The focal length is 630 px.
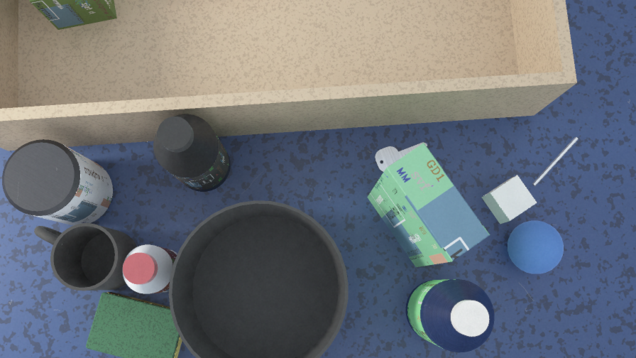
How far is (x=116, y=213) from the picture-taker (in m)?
0.705

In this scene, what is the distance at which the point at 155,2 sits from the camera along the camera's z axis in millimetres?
743

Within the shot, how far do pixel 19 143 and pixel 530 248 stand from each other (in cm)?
55.5

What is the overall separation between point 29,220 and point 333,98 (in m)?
0.370

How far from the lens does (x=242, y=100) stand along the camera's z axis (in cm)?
60.3

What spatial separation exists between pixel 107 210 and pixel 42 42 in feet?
0.696

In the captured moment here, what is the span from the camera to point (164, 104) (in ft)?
1.975

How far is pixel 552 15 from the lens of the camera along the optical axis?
2.056ft

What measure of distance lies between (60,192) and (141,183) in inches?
4.80

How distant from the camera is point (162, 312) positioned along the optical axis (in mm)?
661

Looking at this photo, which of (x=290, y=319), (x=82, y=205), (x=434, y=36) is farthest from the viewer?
(x=434, y=36)

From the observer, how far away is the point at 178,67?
2.395 feet

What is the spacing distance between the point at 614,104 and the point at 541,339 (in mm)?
282

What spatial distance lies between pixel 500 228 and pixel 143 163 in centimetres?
40.7

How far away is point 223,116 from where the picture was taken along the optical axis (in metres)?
0.639

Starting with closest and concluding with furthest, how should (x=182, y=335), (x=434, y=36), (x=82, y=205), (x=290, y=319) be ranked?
1. (x=182, y=335)
2. (x=82, y=205)
3. (x=290, y=319)
4. (x=434, y=36)

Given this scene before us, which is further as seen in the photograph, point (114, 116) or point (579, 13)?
point (579, 13)

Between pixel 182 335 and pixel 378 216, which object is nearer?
pixel 182 335

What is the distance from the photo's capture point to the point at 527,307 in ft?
2.273

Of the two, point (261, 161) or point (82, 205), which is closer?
point (82, 205)

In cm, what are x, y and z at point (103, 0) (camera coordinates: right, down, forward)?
(-23.4, -19.5, 69.2)

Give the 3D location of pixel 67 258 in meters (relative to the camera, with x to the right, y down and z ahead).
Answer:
(-0.258, 0.082, 0.653)

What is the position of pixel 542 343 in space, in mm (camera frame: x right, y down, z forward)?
(244, 178, 687)
